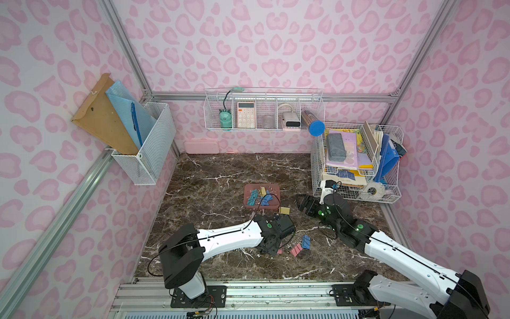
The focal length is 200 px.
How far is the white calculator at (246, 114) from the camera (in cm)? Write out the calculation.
Opposite edges: (246, 101), (246, 128)
Physical span: about 13.1 cm
Span in pixels = 128 - 101 = 27 px
Distance from the camera = focal length * physical span / span in pixels = 200 * 13.1 / 27 = 97.0 cm
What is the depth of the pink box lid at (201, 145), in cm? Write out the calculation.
Opposite edges: (183, 145), (219, 145)
Physical span: about 21.8 cm
Span in pixels = 219 - 183 = 36 px
Distance from the camera = focal length * physical span / span in pixels = 200 * 21.8 / 36 = 121.1 cm
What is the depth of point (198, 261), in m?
0.42
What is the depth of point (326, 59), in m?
0.86
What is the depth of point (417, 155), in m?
0.90
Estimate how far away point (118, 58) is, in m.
0.78
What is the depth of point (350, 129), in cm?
104.3
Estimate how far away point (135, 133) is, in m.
0.70
